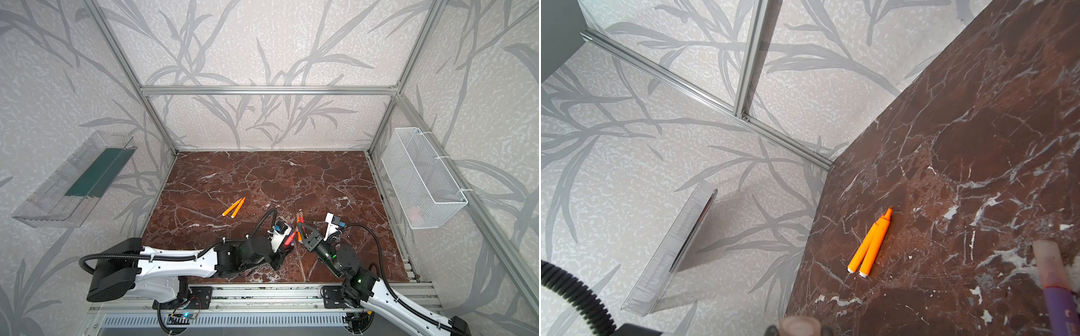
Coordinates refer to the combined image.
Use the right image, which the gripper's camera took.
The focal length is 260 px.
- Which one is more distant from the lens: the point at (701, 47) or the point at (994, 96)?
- The point at (701, 47).
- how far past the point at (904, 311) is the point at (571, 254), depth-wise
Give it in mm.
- Approximately 299 mm.
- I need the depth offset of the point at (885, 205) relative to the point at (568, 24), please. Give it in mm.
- Approximately -300 mm.
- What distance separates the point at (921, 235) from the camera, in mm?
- Approximately 360 mm.
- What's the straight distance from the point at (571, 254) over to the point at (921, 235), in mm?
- Approximately 831 mm.
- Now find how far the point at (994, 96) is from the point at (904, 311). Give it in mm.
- Approximately 290 mm.
